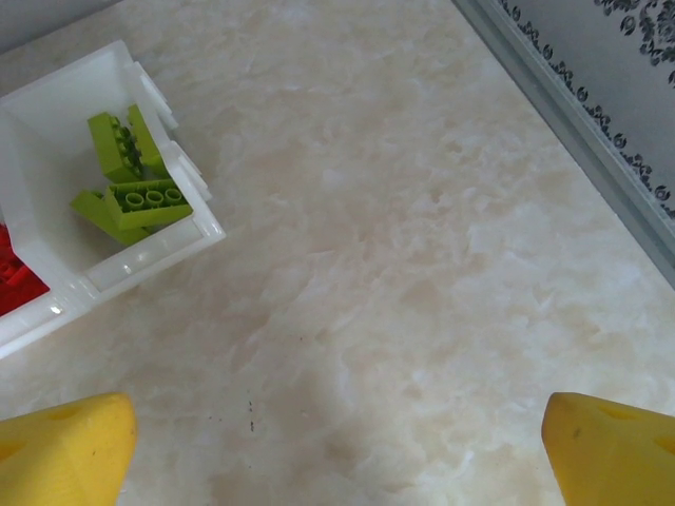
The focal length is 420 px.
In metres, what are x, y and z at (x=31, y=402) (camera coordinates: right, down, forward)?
(-0.250, 0.118, 0.334)

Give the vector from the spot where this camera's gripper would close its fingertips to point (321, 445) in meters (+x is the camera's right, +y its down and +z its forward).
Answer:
(-0.013, 0.100, 0.204)

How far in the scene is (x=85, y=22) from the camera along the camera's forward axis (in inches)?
18.35

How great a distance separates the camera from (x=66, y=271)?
0.304m

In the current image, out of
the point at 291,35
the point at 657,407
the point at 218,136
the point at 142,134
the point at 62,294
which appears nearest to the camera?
the point at 657,407

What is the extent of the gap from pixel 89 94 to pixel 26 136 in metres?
0.061

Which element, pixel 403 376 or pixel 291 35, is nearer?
pixel 403 376

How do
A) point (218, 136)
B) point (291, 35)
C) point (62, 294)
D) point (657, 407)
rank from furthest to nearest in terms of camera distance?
point (291, 35), point (218, 136), point (62, 294), point (657, 407)

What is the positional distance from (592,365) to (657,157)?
19.3cm

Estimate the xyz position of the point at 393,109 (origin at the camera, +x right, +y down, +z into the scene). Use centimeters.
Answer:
(5.1, -13.6, 37.9)

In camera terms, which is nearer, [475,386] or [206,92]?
[475,386]

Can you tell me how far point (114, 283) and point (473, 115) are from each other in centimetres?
33.0

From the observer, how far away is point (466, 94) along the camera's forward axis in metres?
0.374

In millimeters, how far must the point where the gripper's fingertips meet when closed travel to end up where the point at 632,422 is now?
57

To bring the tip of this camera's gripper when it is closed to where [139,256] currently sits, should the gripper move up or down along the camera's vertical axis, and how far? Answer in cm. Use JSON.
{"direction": "up", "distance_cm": 3.6}

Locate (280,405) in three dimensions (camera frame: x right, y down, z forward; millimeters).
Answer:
(-43, 111, 310)

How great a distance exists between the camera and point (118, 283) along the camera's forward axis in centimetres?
31.8

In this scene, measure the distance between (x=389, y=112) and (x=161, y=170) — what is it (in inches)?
8.32

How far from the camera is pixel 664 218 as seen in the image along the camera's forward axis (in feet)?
1.187

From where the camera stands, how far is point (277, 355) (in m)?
0.322

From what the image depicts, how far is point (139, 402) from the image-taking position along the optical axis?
32.4 centimetres

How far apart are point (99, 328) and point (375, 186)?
263mm

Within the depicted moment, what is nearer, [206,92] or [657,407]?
[657,407]

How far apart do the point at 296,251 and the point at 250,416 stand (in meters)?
0.134

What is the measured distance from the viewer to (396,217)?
346 mm

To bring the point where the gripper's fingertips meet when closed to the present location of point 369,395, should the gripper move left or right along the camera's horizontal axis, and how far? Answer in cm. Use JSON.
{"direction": "right", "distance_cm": 2.3}

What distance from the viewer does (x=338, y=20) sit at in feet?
1.380
